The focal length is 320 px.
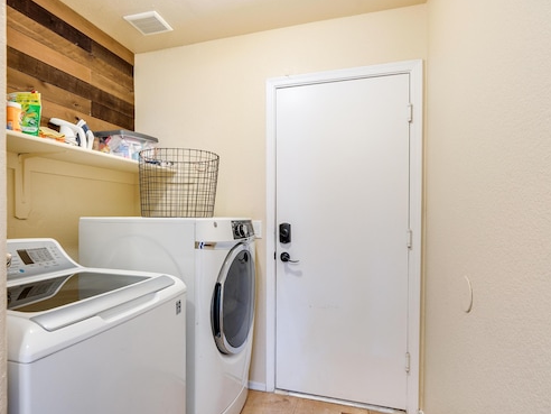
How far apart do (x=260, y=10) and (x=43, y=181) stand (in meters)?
1.58

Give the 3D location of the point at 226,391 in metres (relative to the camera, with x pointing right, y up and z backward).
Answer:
(-0.26, -0.96, -1.64)

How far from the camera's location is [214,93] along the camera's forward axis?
227 centimetres

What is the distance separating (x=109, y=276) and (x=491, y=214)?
1.35 metres

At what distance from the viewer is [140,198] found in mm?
2236

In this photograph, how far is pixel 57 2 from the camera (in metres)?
1.78

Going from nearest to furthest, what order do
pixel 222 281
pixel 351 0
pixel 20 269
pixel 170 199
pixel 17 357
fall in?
pixel 17 357
pixel 20 269
pixel 222 281
pixel 351 0
pixel 170 199

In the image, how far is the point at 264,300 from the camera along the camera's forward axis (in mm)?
2135

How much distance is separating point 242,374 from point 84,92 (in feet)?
6.46

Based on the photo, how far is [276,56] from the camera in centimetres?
217

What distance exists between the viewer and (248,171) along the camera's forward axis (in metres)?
2.20

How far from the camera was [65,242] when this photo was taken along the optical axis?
178 cm

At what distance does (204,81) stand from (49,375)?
2.06 meters

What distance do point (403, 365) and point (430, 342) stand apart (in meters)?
0.29

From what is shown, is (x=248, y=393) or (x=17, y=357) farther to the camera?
(x=248, y=393)

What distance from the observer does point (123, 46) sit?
7.58 ft

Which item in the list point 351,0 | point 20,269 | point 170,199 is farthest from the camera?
point 170,199

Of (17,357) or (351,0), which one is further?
(351,0)

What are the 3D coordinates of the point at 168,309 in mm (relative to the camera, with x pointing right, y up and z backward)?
(-392, -371, -1134)

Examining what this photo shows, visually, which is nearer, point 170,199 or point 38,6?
point 38,6

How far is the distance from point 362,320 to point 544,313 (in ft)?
4.65

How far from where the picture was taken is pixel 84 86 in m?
1.96

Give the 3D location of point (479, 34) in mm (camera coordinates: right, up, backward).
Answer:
(653, 554, -1106)
